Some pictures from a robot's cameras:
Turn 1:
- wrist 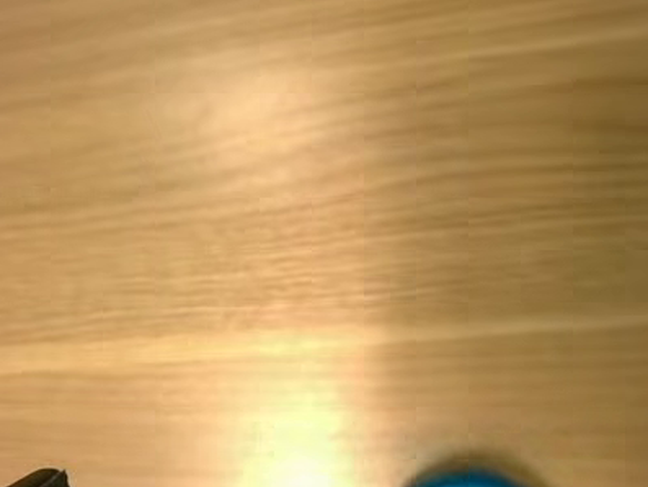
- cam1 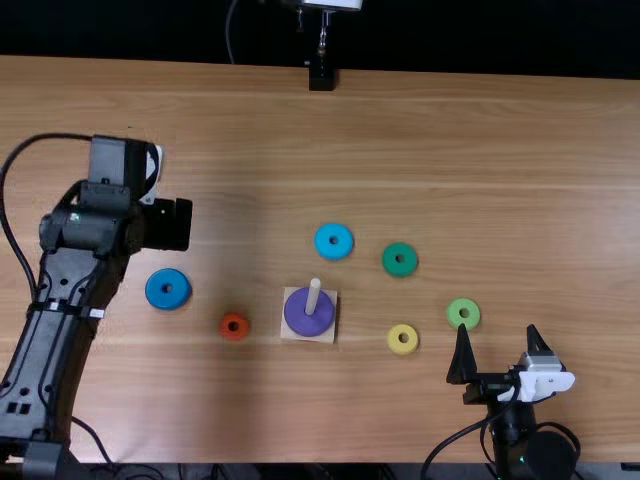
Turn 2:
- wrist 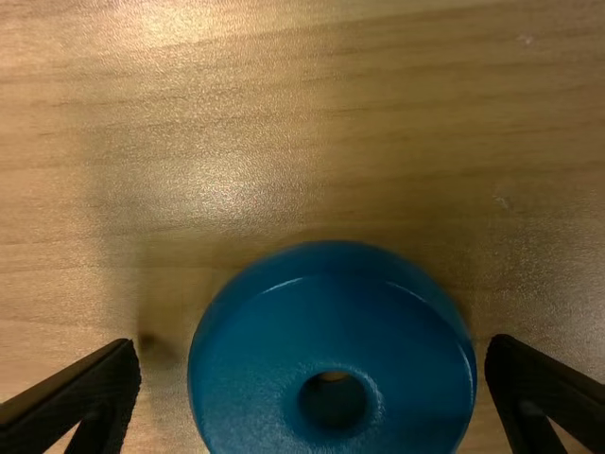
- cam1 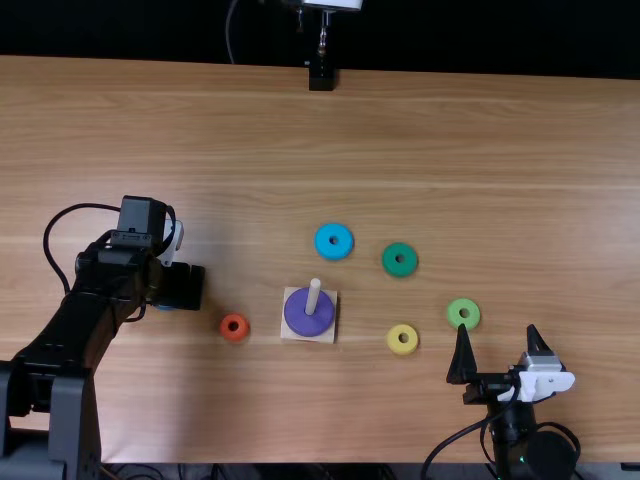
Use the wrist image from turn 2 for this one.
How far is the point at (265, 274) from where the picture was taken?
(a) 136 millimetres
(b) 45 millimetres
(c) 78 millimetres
c

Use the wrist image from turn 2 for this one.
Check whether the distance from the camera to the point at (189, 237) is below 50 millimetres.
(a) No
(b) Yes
a

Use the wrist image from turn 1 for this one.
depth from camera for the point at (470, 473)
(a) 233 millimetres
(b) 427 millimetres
a

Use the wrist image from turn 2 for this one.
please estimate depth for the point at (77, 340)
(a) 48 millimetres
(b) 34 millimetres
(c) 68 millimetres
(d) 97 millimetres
d

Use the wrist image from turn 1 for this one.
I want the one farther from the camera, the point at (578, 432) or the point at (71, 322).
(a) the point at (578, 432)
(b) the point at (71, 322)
b

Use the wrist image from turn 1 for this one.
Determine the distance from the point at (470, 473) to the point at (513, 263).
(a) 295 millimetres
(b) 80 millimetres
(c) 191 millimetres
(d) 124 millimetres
b

